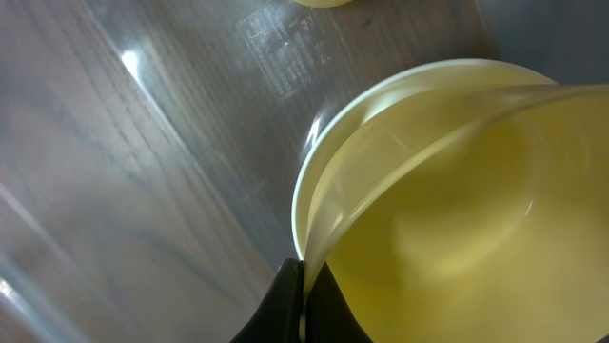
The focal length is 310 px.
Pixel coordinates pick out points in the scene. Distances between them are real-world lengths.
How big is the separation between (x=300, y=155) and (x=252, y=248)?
0.212ft

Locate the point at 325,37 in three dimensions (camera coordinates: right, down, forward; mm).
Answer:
(11, -62, 145)

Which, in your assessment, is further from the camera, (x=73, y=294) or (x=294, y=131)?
(x=73, y=294)

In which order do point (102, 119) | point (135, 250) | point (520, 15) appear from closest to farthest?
point (520, 15), point (102, 119), point (135, 250)

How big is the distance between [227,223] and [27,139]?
0.388ft

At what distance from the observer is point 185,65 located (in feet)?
0.497

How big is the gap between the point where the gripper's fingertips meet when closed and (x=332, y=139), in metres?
0.081

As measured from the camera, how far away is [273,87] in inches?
6.05

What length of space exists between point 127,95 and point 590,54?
228mm

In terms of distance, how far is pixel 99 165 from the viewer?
0.171m

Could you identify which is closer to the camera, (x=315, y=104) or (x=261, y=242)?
(x=315, y=104)

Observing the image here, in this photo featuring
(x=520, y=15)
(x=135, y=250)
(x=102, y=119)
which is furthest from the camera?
(x=135, y=250)

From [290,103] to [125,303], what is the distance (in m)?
0.172

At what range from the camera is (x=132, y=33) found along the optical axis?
0.148 metres

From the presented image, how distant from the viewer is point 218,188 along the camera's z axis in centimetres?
17.3

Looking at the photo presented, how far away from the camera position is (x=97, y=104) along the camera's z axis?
0.160m

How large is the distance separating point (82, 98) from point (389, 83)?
0.515ft

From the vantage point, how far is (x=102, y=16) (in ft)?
0.477

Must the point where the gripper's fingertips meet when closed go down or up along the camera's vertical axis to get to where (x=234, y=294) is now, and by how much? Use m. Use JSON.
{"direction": "down", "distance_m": 0.045}

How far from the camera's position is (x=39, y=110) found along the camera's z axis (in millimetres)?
162

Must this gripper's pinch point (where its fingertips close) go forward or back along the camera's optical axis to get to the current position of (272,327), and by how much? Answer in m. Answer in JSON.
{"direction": "back", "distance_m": 0.033}

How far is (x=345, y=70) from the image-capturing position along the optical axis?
5.91 inches

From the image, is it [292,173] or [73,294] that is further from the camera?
[73,294]

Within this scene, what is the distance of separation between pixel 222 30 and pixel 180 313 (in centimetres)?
17.7

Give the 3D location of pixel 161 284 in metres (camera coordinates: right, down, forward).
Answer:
(-0.090, 0.073, 0.197)

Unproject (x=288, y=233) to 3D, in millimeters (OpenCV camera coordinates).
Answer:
(-8, 37, 182)

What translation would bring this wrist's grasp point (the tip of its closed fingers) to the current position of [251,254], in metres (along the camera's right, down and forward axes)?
(-0.030, 0.016, 0.092)
